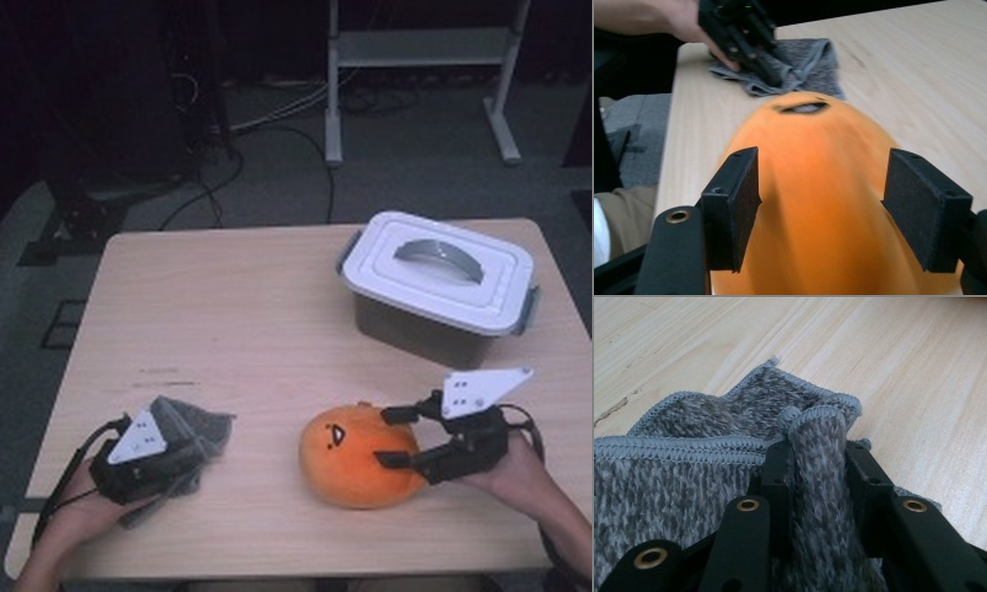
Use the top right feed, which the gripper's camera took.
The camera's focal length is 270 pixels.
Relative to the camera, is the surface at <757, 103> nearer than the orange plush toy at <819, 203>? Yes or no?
no

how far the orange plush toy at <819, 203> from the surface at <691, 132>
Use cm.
Around 22.4 centimeters, point to point.

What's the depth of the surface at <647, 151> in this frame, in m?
Somewhere near 1.274 meters.

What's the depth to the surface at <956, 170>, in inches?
It's about 9.0 inches away.

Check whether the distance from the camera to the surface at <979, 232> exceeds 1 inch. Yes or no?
yes

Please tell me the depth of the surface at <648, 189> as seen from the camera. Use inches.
That's 13.9 inches.

